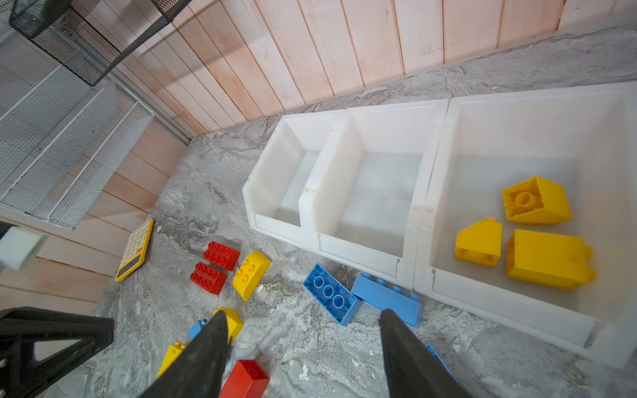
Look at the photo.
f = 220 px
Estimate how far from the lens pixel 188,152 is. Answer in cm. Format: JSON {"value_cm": 70.9}
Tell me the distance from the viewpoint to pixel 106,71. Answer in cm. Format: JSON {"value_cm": 45.1}
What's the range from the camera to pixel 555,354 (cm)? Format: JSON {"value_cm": 17.0}
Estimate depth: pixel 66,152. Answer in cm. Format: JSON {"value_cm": 51.2}
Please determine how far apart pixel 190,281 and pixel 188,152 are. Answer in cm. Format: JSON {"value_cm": 43.5}
